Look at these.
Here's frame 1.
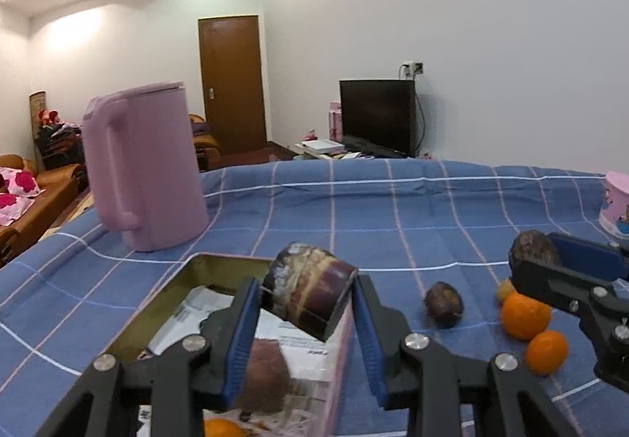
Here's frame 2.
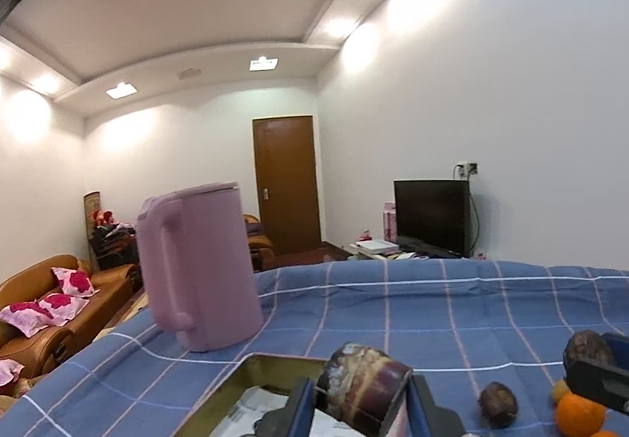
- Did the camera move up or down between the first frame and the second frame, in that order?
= up
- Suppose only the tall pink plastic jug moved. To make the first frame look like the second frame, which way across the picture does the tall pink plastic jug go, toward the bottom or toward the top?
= toward the bottom
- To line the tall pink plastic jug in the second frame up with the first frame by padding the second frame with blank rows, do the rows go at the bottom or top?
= bottom
